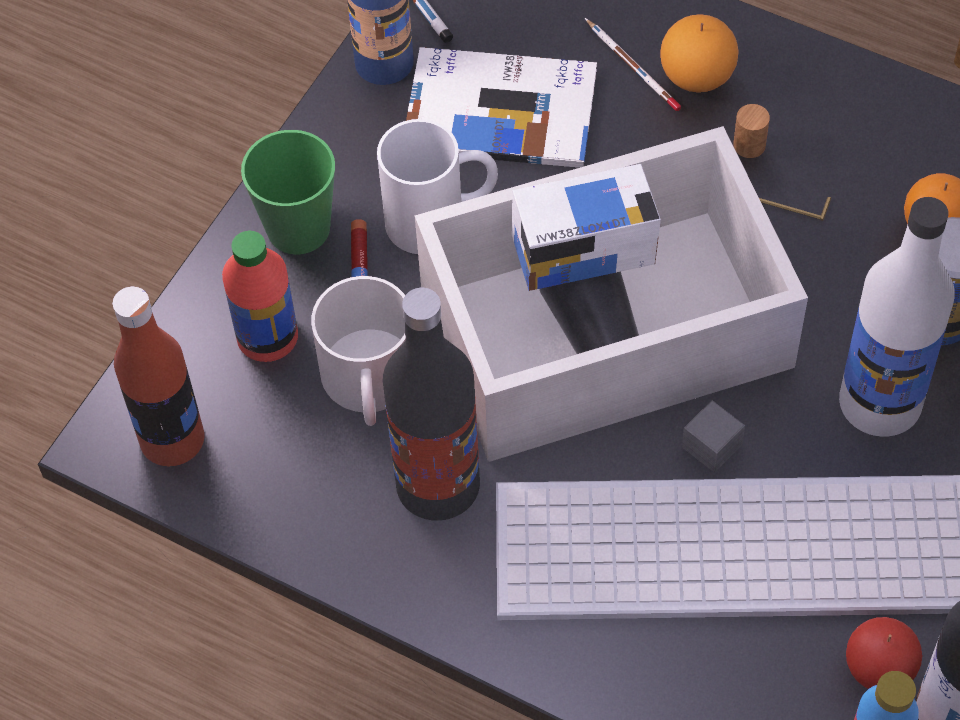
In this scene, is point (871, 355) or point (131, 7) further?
point (131, 7)

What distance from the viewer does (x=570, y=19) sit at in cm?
225.3

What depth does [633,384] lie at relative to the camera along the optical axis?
1957mm

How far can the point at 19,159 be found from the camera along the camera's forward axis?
2965 millimetres

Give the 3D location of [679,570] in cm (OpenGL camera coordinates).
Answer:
(17.4, -18.4, -191.3)

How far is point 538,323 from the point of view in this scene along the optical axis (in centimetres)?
206.1

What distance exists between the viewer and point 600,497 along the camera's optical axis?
194.8 centimetres

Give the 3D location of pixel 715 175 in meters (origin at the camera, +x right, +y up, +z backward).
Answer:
(0.221, 0.173, -2.055)

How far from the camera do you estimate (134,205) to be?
292.0 cm

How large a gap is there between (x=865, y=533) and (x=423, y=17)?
2.380 ft

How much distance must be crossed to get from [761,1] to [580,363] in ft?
4.31

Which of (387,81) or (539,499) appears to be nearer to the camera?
(539,499)

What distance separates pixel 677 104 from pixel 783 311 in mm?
334

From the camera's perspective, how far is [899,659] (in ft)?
5.97

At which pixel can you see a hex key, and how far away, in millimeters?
(800,211), 2118 millimeters

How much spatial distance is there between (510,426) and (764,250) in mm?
279

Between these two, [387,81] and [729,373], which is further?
[387,81]

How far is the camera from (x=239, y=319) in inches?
78.62
